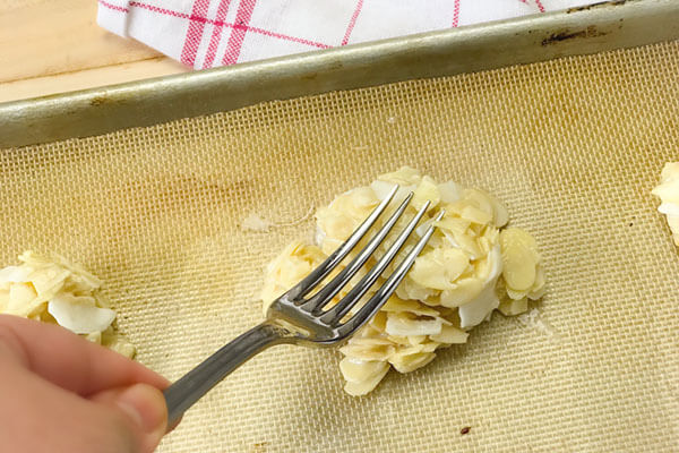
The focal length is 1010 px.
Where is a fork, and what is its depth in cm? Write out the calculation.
Pixel: (310, 310)
Edges: (168, 410), (441, 213)
Apparent size = √((441 − 168)² + (410 − 213)²) = 337 px
True size ≈ 10.1 cm
Depth = focal length × true size / apparent size = 1010 × 10.1 / 337 = 30.3 cm
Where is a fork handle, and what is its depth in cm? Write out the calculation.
Pixel: (218, 368)
Edges: (168, 407), (277, 326)
Apparent size = √((277 − 168)² + (407 − 326)²) = 136 px
True size ≈ 3.8 cm
Depth = focal length × true size / apparent size = 1010 × 3.8 / 136 = 28.2 cm
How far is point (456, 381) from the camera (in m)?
0.317
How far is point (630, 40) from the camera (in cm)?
33.4
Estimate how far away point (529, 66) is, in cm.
33.6
